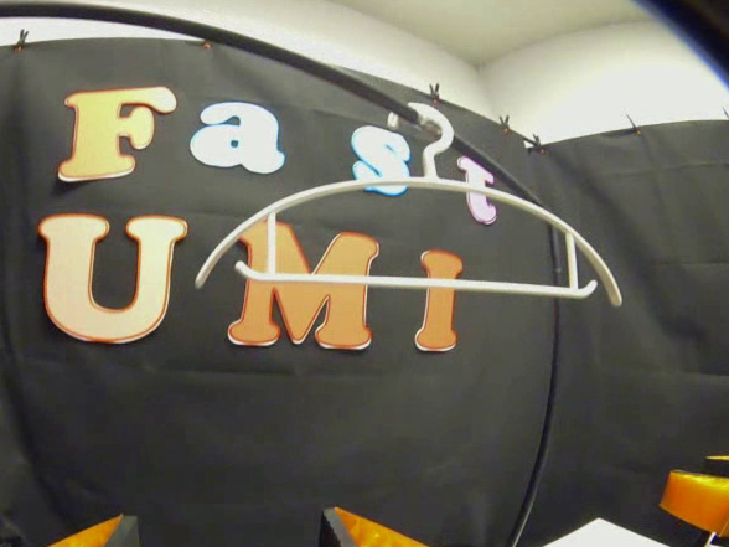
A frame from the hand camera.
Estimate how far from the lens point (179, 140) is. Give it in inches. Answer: 33.5 inches
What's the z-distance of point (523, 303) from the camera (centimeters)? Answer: 125.4 centimeters
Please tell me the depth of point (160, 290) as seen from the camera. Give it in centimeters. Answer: 76.7 centimeters
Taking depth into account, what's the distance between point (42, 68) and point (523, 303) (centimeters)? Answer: 163.8 centimeters
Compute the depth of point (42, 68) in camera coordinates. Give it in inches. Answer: 27.3 inches
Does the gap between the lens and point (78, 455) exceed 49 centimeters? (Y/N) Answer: Y
